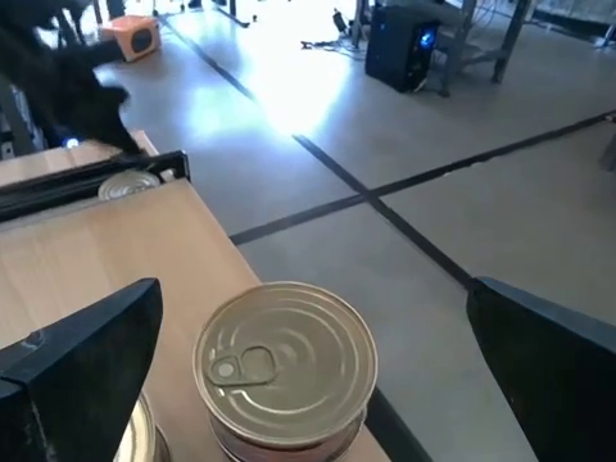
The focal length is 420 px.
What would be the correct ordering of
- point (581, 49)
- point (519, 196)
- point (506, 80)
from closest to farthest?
point (519, 196) < point (506, 80) < point (581, 49)

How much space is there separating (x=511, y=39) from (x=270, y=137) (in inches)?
83.81

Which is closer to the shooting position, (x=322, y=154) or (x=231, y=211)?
(x=231, y=211)

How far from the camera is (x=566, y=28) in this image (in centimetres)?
438.2

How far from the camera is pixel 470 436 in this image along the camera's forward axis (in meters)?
1.246

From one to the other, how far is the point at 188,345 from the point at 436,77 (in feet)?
11.187

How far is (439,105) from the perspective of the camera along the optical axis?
2990 mm

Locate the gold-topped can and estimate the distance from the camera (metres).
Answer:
(285, 353), 0.205 metres

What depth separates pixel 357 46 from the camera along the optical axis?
3736 mm

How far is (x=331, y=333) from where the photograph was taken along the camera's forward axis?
0.212 metres

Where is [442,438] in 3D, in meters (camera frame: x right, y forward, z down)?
(0.389, 1.236, 0.605)

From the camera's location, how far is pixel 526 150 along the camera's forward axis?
256.3 centimetres

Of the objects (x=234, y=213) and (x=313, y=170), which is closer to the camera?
(x=234, y=213)

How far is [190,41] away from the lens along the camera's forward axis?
3.774m

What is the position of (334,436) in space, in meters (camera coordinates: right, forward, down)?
(0.011, 0.178, 0.088)

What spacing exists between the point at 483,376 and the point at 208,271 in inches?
51.89

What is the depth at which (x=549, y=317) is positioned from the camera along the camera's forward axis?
8.4 cm

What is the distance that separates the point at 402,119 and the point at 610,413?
9.471 ft
